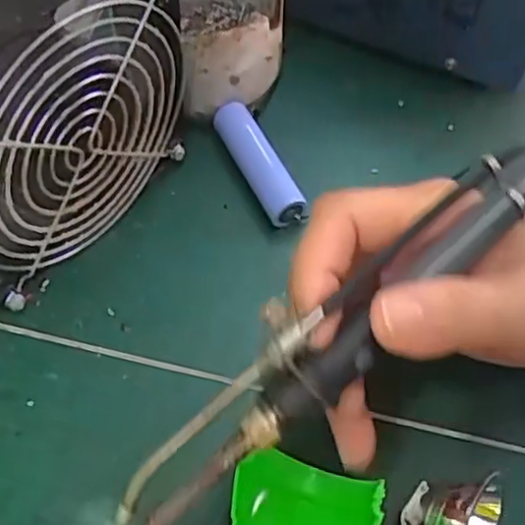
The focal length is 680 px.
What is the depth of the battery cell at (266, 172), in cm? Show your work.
Edge pixels: (221, 106), (295, 223)
Real size ≈ 6.6 cm
Size in pixels = √((295 − 221)² + (223 − 106)²) = 138 px
Distance from the camera = focal length × real size ÷ size in pixels = 680 × 6.6 ÷ 138 = 32.5 cm
